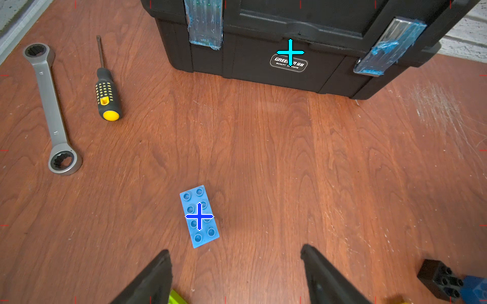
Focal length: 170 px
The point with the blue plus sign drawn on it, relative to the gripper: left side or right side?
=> left
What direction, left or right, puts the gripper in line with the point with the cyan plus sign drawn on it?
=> right
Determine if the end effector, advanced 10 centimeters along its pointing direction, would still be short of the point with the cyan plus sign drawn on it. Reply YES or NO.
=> YES
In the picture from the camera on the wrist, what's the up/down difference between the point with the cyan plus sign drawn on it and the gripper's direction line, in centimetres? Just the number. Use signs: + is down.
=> -9.9
